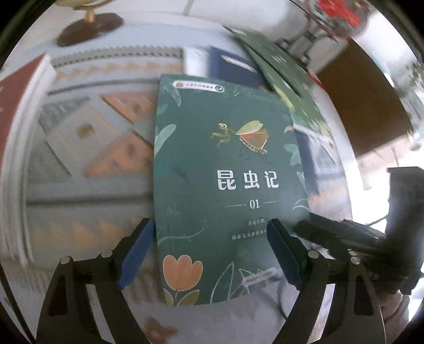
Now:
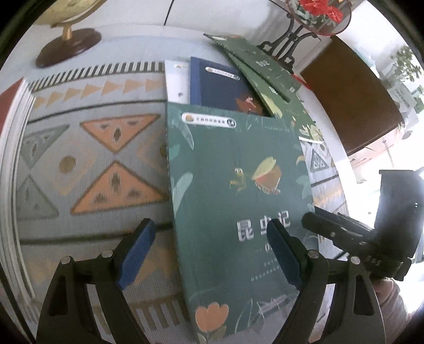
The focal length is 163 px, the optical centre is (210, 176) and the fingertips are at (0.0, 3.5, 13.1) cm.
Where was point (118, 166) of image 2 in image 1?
[134, 135]
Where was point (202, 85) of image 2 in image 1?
[219, 72]
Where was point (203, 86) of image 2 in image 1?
[221, 74]
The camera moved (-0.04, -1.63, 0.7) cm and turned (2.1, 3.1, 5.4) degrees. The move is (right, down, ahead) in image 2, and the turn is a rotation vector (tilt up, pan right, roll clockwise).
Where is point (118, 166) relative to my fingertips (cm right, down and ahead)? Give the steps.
Match in image 1: (134, 135)
Lens distortion: too large to triangulate
Depth ≈ 12.3 cm
Right of the camera ≈ -7.8 cm
Down from the camera ≈ -0.8 cm
From the fingertips = (right, down, depth) − fingertips = (-7.8, -0.8, 12.3) − (0.0, 3.5, 13.1) = (-7.8, -4.3, -0.8) cm
Between the fingers? no
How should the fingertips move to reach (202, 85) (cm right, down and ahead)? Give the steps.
Match in image 1: (219, 72)
Lens distortion: too large to triangulate
Depth ≈ 18.3 cm
Right of the camera ≈ -1.0 cm
Down from the camera ≈ -11.5 cm
From the fingertips = (right, down, depth) − fingertips = (-1.0, -11.5, 18.3) − (0.0, 3.5, 13.1) = (-1.0, -15.0, 5.2) cm
Between the fingers? no
